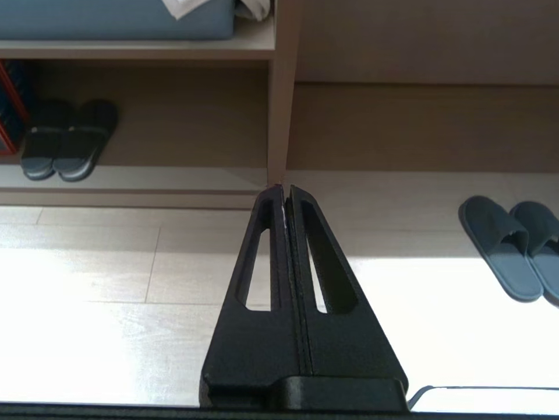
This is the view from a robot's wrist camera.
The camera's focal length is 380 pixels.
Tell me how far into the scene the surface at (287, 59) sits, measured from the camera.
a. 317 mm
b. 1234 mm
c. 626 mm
c.
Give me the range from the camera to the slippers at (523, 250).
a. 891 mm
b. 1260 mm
a.
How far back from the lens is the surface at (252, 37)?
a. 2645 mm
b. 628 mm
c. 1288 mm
b.
